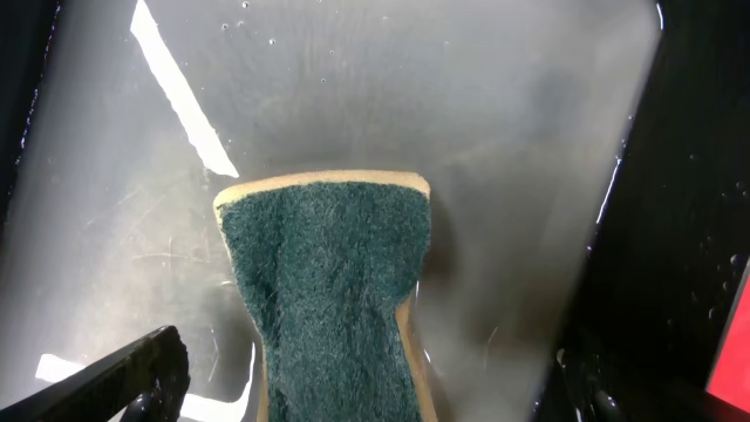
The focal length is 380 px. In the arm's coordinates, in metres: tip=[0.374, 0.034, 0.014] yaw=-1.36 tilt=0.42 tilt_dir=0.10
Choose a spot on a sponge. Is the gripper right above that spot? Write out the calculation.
Sponge: at (322, 292)
Where the gripper would land: (371, 346)
Offset right in the image ~ -0.012 m
Offset up in the image ~ 0.015 m
Image right, in the arm's axes = (cos(yaw), sin(yaw)) = (cos(-1.36), sin(-1.36)) = (0.209, -0.978)
Image up, in the arm's axes = (-sin(yaw), cos(yaw)) = (0.978, 0.209)
Move = offset right * image right + offset up * image up = -0.012 * (0.209, -0.978) + 0.015 * (0.978, 0.209) = (0.012, 0.015) m
Goal = tip + move = (0.374, 0.034) + (0.012, 0.015) = (0.386, 0.049) m
Distance to move = sqrt(0.012**2 + 0.015**2) = 0.019 m
Lined up (within 0.02 m)? 0.019 < 0.02, so yes
